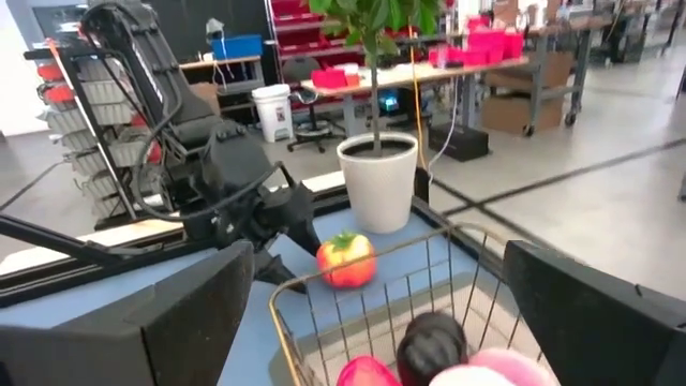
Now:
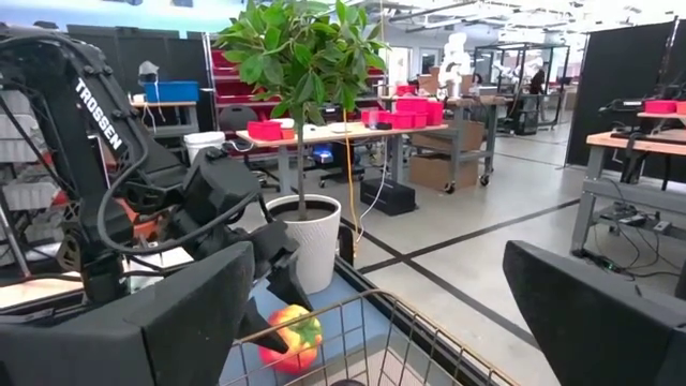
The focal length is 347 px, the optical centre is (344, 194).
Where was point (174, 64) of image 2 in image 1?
[237, 19]
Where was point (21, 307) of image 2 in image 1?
[138, 241]
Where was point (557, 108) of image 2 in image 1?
[672, 27]
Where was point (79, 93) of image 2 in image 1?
moved
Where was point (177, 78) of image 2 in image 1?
[241, 33]
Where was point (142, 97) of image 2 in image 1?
[210, 55]
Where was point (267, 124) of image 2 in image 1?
[331, 73]
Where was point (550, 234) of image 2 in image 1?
[651, 178]
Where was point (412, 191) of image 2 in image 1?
[485, 135]
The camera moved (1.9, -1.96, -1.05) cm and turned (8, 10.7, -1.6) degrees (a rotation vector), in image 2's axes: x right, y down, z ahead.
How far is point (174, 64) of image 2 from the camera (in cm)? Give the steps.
Match in image 1: (237, 19)
Lens distortion: small
With the camera's turn undone = (237, 19) rotated by (-8, -10.7, 1.6) degrees = (174, 62)
Shift in y = 62 - 64 = -2 px, too small to triangulate
Estimated depth ≈ 363.4 cm
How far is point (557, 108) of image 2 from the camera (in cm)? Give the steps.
Match in image 1: (672, 27)
Lens distortion: small
With the camera's turn undone = (672, 27) rotated by (-8, -10.7, 1.6) degrees = (558, 108)
Shift in x = 558 - 557 = 1 px, too small to triangulate
Estimated depth ≈ 444.3 cm
